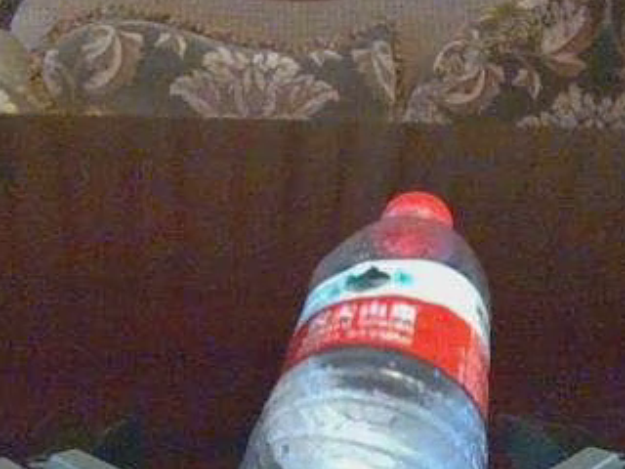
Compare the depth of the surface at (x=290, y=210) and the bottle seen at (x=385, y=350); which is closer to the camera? The bottle seen at (x=385, y=350)
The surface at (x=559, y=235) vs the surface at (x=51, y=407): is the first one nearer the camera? No
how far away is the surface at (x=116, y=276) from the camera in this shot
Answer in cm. 35.6 cm
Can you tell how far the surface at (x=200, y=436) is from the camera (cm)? 26.5 cm
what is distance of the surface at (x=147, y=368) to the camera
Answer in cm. 29.9 cm
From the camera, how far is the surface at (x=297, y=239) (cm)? 39.7 cm
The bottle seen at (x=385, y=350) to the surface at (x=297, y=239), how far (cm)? 18.9 cm
